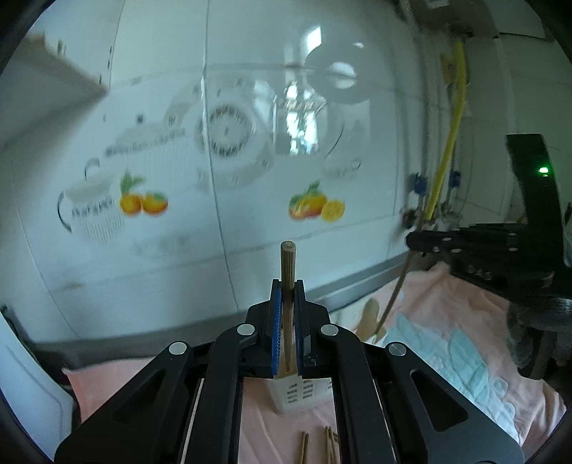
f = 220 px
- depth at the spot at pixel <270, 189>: 0.29 m
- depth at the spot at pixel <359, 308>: 0.31 m
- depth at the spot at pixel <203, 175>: 0.25 m
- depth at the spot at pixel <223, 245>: 0.29 m
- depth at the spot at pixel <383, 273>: 0.42 m
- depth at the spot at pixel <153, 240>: 0.25 m
